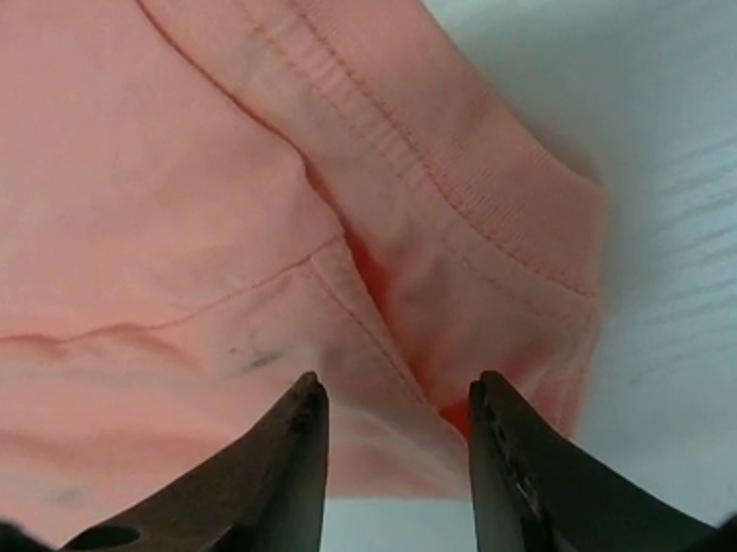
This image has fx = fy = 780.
how far away is the point at (280, 468) from the camera in this shot
I need it in inches. No need to be exact.
4
At what distance from the camera does the point at (665, 458) appear? I need it in inches. No need to be exact.
7
How much farther into the scene does the point at (456, 436) lie than the point at (477, 44)? I need it in inches. No need to be exact.
1
distance from camera to the point at (696, 239)? I need it in inches. No need to be exact.
6
Please compute the straight-line distance between the point at (696, 239) and the point at (665, 458). I need it in inches. No need to be exact.
2
Estimate the true distance between the point at (280, 468) and the point at (456, 436). I need it in inches. No need to be exact.
3
